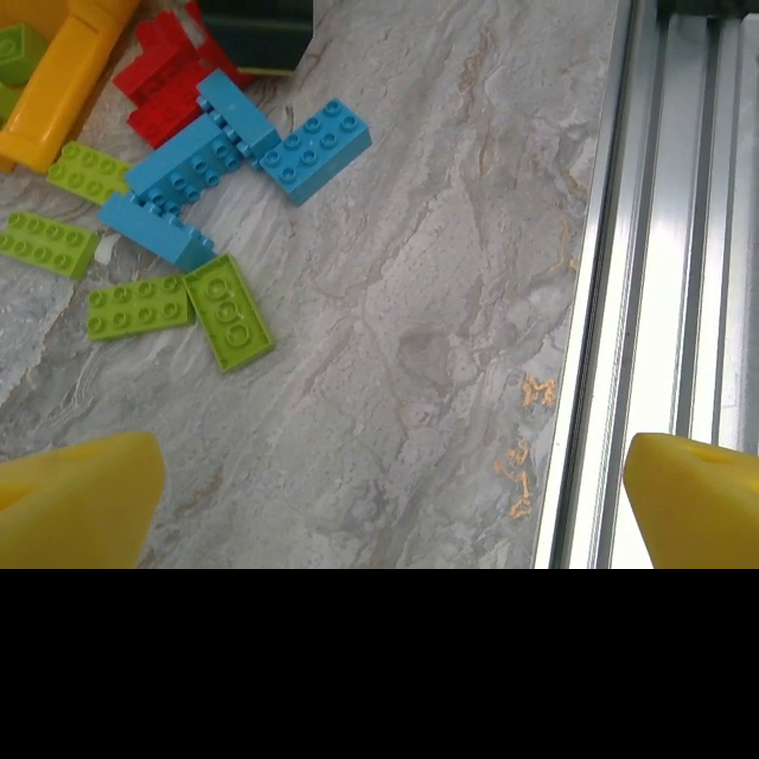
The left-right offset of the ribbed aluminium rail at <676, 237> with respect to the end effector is 15.9 centimeters right.
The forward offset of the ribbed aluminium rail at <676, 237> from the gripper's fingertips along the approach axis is 17.7 centimeters.
